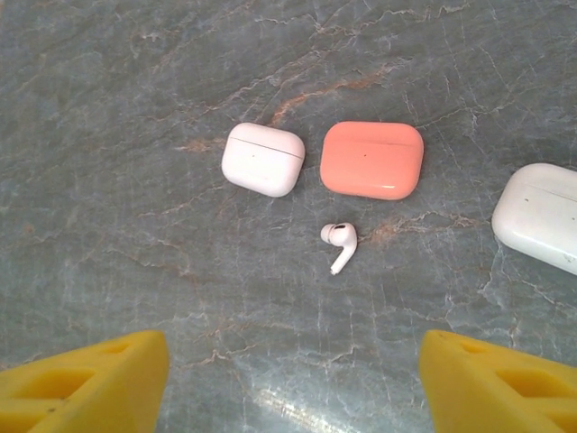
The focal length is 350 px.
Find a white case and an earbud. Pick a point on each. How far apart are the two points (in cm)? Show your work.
White case: at (535, 211), depth ≈ 16.6 cm
Earbud: at (339, 234), depth ≈ 21.5 cm
Gap across the image ≈ 8.8 cm
Depth gap = 21.5 - 16.6 = 4.9 cm
Straight-line distance = √(gap across the image² + depth gap²) = √(8.8² + 4.9²) = 10.1 cm
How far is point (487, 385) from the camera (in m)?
0.06
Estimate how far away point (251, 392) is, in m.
0.24
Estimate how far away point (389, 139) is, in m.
0.20
